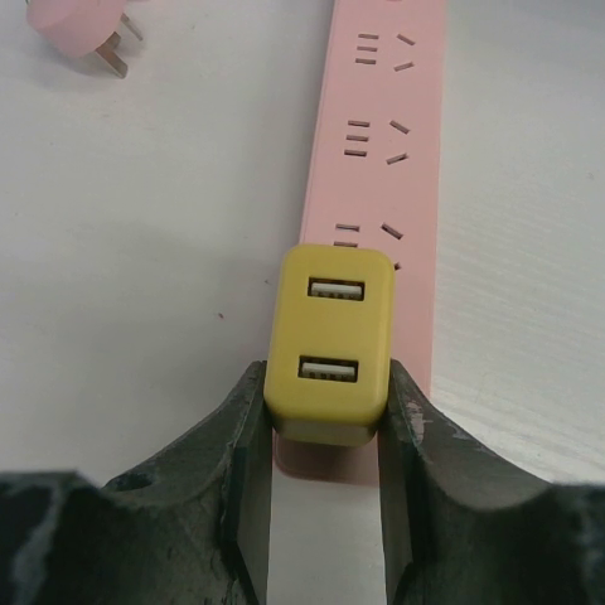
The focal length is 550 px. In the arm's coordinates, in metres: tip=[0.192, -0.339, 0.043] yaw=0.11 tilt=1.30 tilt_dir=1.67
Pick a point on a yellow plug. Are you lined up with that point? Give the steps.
Yellow plug: pixel (329, 352)
Where the gripper would land, going straight down: (329, 372)
Offset right in the image: about -0.002 m
Offset up in the image: about -0.006 m, ignoring height (the point only appears above the landing spot because of the viewpoint)
Image right, in the arm's axes = (cos(yaw), sin(yaw)) = (cos(0.11), sin(0.11)) = (0.994, 0.110)
Image up, in the arm's axes = (-sin(yaw), cos(yaw)) = (-0.110, 0.994)
Move = offset right * image right + offset up * image up = -0.002 * (0.994, 0.110) + (-0.006) * (-0.110, 0.994) = (-0.001, -0.006) m
New position = tip + move = (0.192, -0.339) + (-0.001, -0.006) = (0.191, -0.345) m
Distance to move = sqrt((-0.001)^2 + (-0.006)^2) = 0.006 m
Lined up (within 0.02 m)? 0.006 < 0.02, so yes
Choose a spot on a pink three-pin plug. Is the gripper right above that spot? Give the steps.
Pink three-pin plug: pixel (77, 24)
Where the gripper would land, going straight down: (329, 372)
Offset right in the image: about -0.093 m
Offset up in the image: about 0.133 m
Image right, in the arm's axes = (cos(yaw), sin(yaw)) = (cos(0.11), sin(0.11)) = (0.994, 0.110)
Image up, in the arm's axes = (-sin(yaw), cos(yaw)) = (-0.110, 0.994)
Move = offset right * image right + offset up * image up = -0.093 * (0.994, 0.110) + 0.133 * (-0.110, 0.994) = (-0.107, 0.122) m
New position = tip + move = (0.192, -0.339) + (-0.107, 0.122) = (0.085, -0.217) m
Distance to move = sqrt((-0.107)^2 + 0.122^2) = 0.162 m
Lined up (within 0.02 m)? 0.162 >= 0.02, so no
